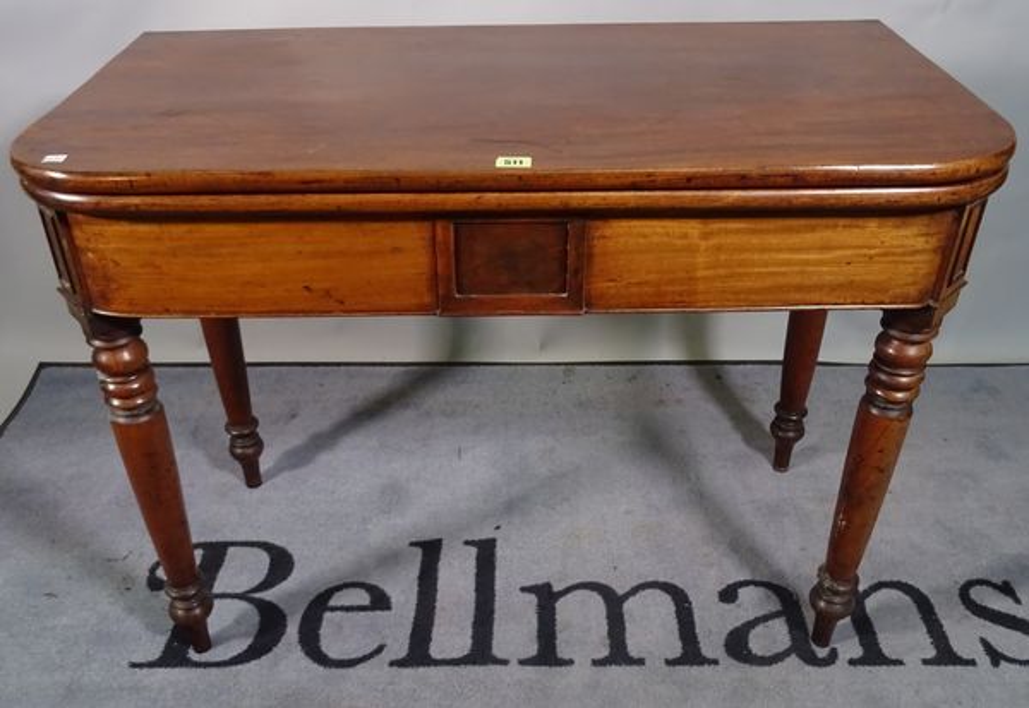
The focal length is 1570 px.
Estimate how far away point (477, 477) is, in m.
2.10
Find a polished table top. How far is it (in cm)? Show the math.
Pixel: (513, 208)
Endpoints: (40, 208), (1000, 180)
Span in the image = √((1000 − 40)² + (208 − 180)²) = 960 px
Actual span ≈ 91.3 cm
Depth = focal length × actual span / span in the image = 1570 × 91.3 / 960 = 149.3 cm
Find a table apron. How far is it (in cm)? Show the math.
Pixel: (594, 264)
Endpoints: (52, 244), (964, 258)
Span in the image = √((964 − 52)² + (258 − 244)²) = 912 px
Actual span ≈ 86.1 cm
Depth = focal length × actual span / span in the image = 1570 × 86.1 / 912 = 148.2 cm
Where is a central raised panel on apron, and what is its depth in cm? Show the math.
Pixel: (510, 266)
Endpoints: (438, 266), (580, 266)
Span in the image = 580 − 438 = 142 px
Actual span ≈ 13.4 cm
Depth = focal length × actual span / span in the image = 1570 × 13.4 / 142 = 148.2 cm
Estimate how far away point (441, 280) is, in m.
1.49
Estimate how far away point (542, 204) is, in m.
1.42
